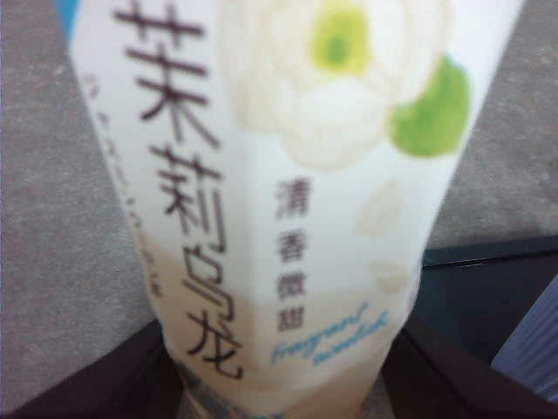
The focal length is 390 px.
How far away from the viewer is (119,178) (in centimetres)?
5.6

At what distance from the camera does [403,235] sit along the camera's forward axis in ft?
0.201

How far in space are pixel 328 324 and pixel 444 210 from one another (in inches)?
8.01

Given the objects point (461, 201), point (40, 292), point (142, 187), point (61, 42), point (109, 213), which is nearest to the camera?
point (142, 187)

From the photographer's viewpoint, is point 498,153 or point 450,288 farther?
point 498,153

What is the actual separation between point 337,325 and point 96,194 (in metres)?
0.205

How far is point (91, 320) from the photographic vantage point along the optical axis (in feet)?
0.599

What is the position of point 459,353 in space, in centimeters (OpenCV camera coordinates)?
(3.7, 3.0, 8.5)

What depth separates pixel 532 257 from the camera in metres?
0.227

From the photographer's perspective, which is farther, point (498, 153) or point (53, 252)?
point (498, 153)

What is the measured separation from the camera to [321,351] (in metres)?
0.070

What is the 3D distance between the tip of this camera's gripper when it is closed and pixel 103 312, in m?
0.108

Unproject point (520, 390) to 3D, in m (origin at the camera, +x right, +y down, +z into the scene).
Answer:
(0.042, 0.032, 0.071)

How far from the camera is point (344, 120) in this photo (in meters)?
0.047

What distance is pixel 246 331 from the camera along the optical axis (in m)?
0.063

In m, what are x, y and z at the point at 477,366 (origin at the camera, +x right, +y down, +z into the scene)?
(0.038, 0.031, 0.080)

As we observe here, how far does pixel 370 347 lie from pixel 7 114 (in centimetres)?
29.8

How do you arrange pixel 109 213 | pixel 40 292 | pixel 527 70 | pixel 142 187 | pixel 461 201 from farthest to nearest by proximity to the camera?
1. pixel 527 70
2. pixel 461 201
3. pixel 109 213
4. pixel 40 292
5. pixel 142 187

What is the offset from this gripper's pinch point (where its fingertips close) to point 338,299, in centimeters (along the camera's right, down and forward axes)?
(0.8, -1.5, -5.9)

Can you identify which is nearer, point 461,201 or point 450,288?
point 450,288

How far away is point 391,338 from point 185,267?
50 mm

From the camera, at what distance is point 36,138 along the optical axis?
0.848 ft

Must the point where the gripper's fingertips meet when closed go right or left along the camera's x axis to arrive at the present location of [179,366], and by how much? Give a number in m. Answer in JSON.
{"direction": "left", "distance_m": 0.024}

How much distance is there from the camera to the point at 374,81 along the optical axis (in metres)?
0.046

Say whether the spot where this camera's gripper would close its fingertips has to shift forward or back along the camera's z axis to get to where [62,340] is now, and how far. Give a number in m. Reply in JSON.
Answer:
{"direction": "forward", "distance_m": 0.053}

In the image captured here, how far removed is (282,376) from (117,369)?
0.115 feet

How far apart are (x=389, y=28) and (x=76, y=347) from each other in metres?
0.185
